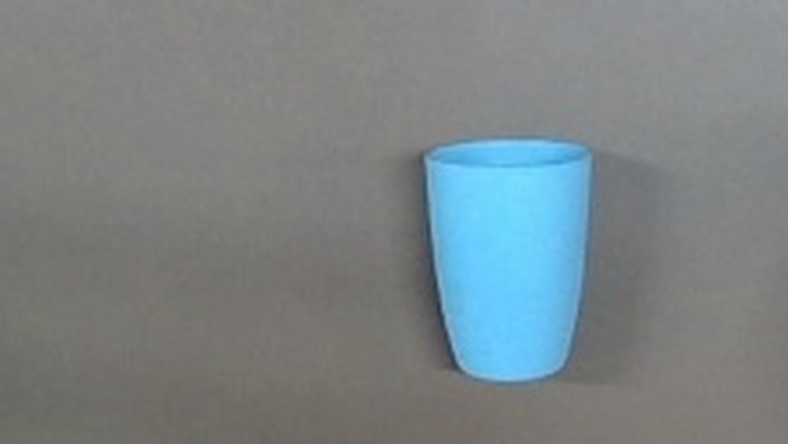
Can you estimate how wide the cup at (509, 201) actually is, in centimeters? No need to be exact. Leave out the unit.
7

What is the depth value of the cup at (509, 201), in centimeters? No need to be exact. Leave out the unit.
62

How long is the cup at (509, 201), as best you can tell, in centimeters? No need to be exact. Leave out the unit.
12

